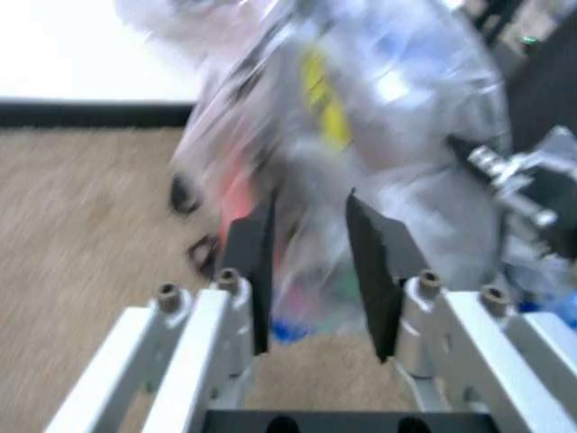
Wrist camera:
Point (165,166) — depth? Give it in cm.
57.1 cm
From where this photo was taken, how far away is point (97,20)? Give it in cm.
42.2 cm
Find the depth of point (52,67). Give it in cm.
44.6 cm
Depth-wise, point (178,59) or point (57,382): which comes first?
point (57,382)
